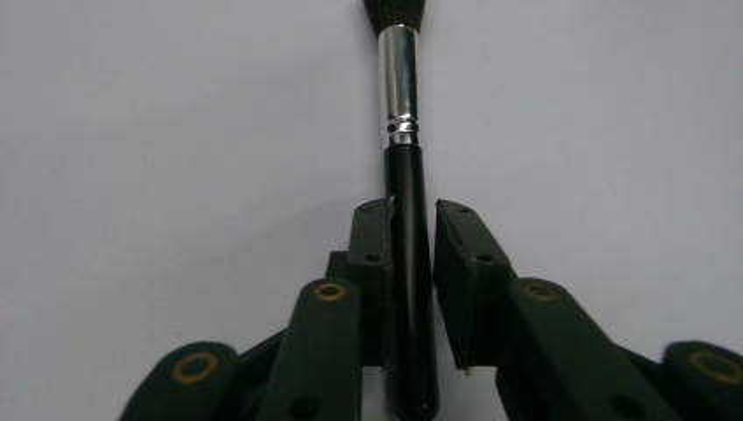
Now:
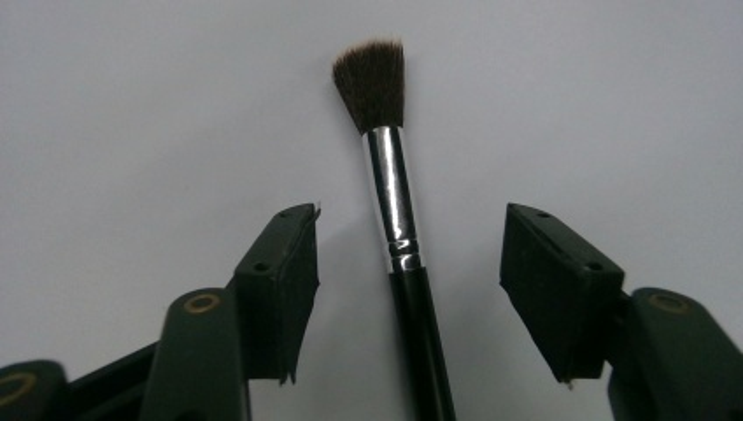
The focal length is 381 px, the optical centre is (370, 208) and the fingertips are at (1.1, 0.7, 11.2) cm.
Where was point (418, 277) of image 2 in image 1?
[413, 151]
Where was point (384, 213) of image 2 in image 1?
[389, 92]
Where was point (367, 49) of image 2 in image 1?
out of view
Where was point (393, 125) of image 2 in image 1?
[410, 26]
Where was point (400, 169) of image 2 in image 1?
[410, 61]
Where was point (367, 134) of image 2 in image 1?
[384, 31]
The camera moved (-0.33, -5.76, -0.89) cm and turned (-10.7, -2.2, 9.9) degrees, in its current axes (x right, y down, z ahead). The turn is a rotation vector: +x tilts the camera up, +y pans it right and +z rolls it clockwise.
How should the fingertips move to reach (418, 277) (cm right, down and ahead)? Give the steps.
Same point in image 1: (413, 151)
Lens distortion: small
Corrected for the turn = (413, 151) rotated by (10.7, 2.2, -9.9) degrees = (413, 67)
Shift in y = 67 − 277 = -210 px
Pixels from centre = 67 − 208 = -141 px
Depth = (focal length × move down − pixels from centre × move ahead) / shift = (381 × (-5.76) − (-141) × (-0.89)) / (-210) = (-2194.56 − 125.49) / (-210) = -2320.05 / (-210) = 11.0 cm
Right of the camera = (x − centre x) × depth / focal length = (418 − 370) × 11.0 / 381 = 1.4 cm
Down from the camera = (y − centre y) × depth / focal length = (277 − 208) × 11.0 / 381 = 2.0 cm
Offset = (right, down, depth) − fingertips = (1.4, 2.0, 11.0) − (1.1, 0.7, 11.2) = (0.3, 1.3, -0.2) cm
Would closing now pinch that exact spot? maybe
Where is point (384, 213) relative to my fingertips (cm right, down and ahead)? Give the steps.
Same point in image 1: (389, 92)
Lens distortion: small
Corrected for the turn = (389, 92) rotated by (10.7, 2.2, -9.9) degrees = (377, 6)
Shift in y = 6 − 213 = -207 px
Pixels from centre = 6 − 208 = -202 px
Depth = (focal length × move down − pixels from centre × move ahead) / shift = (381 × (-5.76) − (-202) × (-0.89)) / (-207) = (-2194.56 − 179.78) / (-207) = -2374.34 / (-207) = 11.5 cm
Right of the camera = (x − centre x) × depth / focal length = (384 − 370) × 11.5 / 381 = 0.4 cm
Down from the camera = (y − centre y) × depth / focal length = (213 − 208) × 11.5 / 381 = 0.2 cm
Offset = (right, down, depth) − fingertips = (0.4, 0.2, 11.5) − (1.1, 0.7, 11.2) = (-0.7, -0.5, 0.3) cm
Would closing now pinch that exact spot? yes
